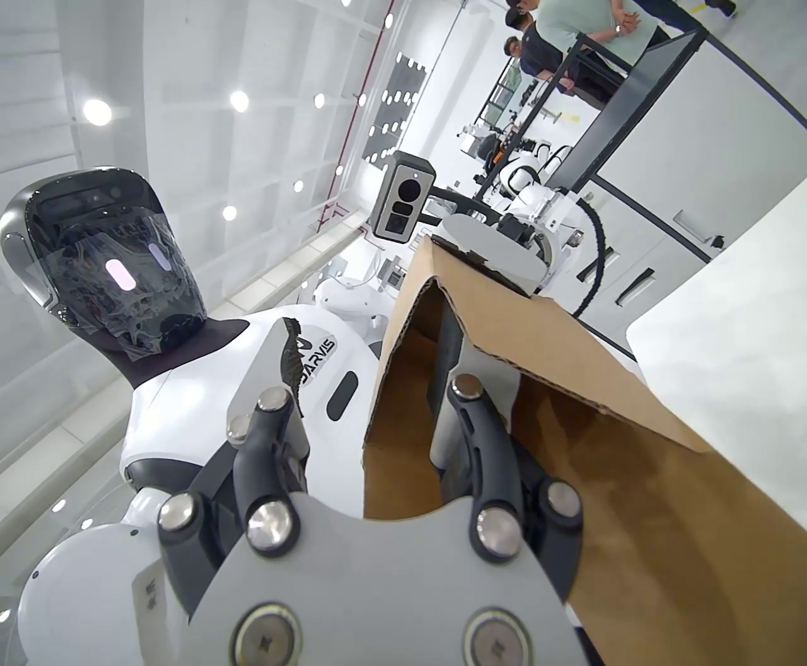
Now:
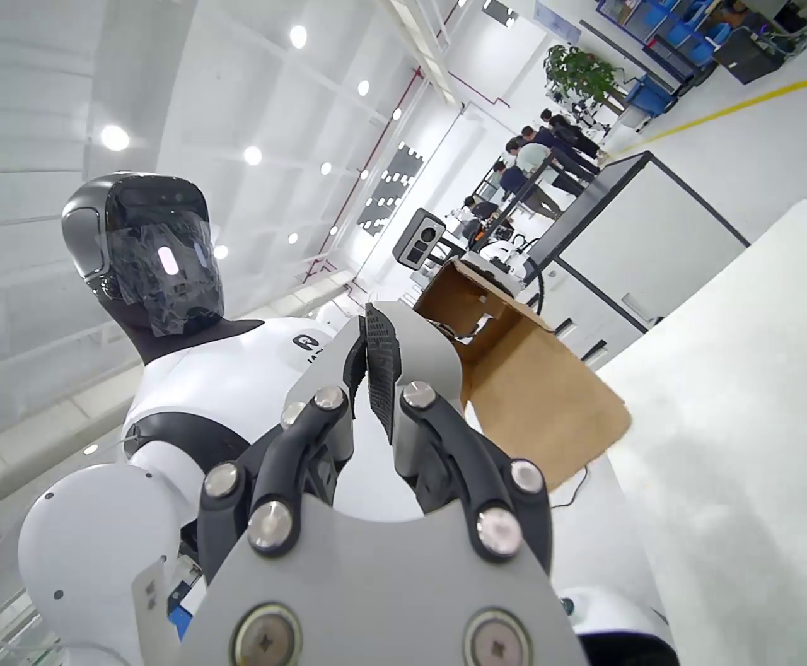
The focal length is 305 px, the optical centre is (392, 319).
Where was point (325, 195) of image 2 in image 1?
[324, 133]
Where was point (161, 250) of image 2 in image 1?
[109, 264]
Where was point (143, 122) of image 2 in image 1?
[121, 88]
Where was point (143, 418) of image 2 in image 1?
[130, 464]
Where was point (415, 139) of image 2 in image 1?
[414, 46]
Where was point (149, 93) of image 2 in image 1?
[118, 54]
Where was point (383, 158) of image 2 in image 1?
[381, 76]
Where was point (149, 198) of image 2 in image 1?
[77, 205]
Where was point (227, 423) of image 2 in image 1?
hidden
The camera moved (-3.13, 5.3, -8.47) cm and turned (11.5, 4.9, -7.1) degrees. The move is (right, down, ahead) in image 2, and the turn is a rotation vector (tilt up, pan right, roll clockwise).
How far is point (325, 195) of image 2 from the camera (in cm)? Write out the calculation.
In image 1: (324, 133)
Lens distortion: small
Corrected for the turn = (324, 133) rotated by (-11.5, -4.9, 7.1) degrees = (322, 198)
Parallax in x = 322 - 325 = -3 px, too small to triangulate
Depth ≈ 629.5 cm
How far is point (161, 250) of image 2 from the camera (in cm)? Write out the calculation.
In image 1: (109, 264)
Lens distortion: too large to triangulate
Depth ≈ 38.6 cm
